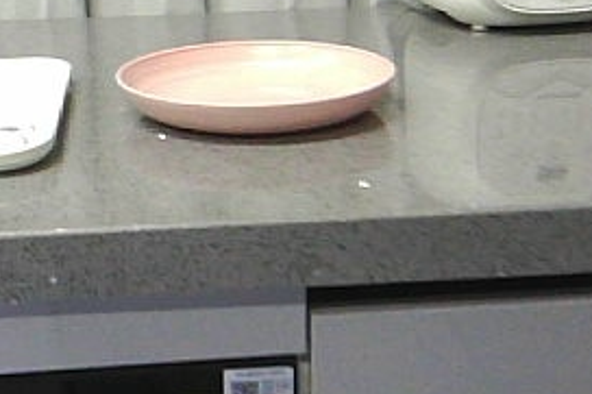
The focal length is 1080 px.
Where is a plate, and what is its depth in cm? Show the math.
Position in the image: (225, 85)
Endpoints: (122, 87), (388, 87)
Size in pixels = 388 - 122 = 266 px
True size ≈ 19.2 cm
Depth = focal length × true size / size in pixels = 1080 × 19.2 / 266 = 78.0 cm
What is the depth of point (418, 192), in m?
0.600
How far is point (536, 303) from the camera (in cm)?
59.8
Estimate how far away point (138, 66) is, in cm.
79.6
